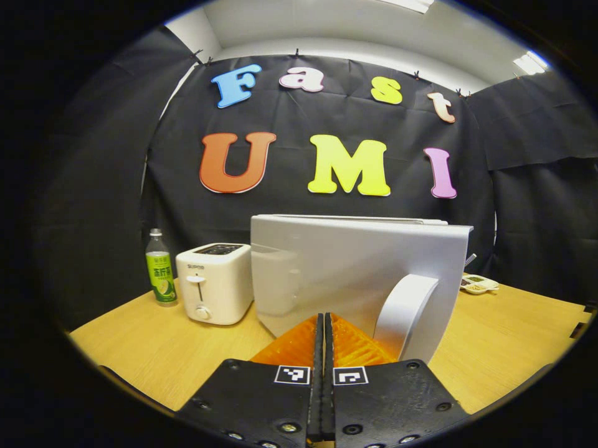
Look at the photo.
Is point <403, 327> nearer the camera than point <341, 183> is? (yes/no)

Yes.

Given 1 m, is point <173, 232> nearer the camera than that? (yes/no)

Yes.

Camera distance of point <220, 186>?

Estimated at 0.721 m.

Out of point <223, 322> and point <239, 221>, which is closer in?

It's point <223, 322>.

